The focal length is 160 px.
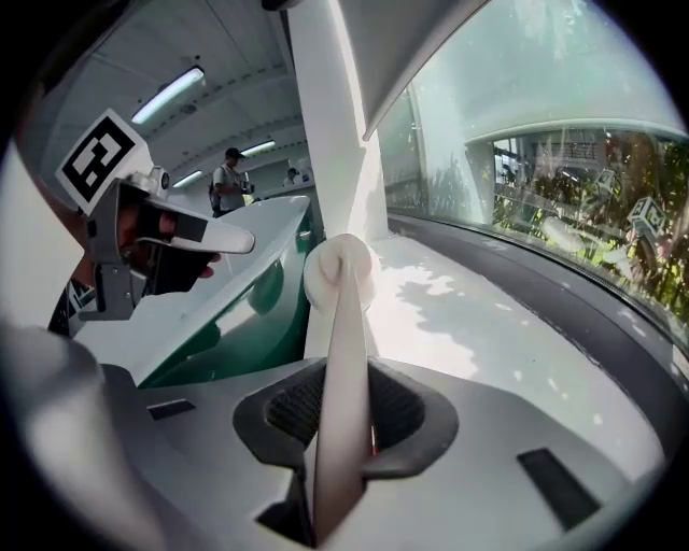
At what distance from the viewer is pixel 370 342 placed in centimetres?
16.3

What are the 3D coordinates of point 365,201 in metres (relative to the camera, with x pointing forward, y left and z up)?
(0.487, -0.061, 0.231)

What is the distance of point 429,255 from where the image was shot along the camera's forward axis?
347 millimetres

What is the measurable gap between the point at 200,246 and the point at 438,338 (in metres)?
0.235

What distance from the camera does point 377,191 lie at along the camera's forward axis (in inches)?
18.78

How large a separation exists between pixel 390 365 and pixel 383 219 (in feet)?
1.650

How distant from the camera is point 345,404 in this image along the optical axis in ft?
0.244

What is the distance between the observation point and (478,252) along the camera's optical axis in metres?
0.232

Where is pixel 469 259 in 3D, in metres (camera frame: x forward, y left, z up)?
(0.253, -0.225, 0.026)

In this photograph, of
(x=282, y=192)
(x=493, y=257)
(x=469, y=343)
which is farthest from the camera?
(x=282, y=192)

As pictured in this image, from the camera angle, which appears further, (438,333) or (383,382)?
(438,333)

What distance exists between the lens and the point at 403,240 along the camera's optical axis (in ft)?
1.613

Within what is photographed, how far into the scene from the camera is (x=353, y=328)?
0.110 m

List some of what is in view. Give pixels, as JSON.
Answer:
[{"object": "handle", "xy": [341, 429]}, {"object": "bathtub", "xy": [215, 290]}]

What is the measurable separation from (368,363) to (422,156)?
0.871 m

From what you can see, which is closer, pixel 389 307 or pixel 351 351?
pixel 351 351

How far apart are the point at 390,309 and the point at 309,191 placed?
1.609 m

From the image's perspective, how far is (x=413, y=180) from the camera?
2.409 feet
